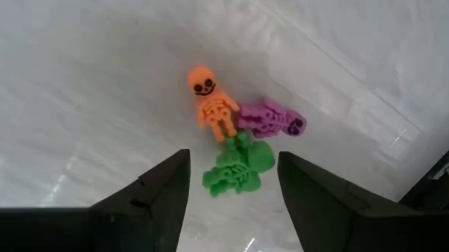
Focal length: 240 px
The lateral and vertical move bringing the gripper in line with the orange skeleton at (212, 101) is 0.010 m left and 0.027 m up.
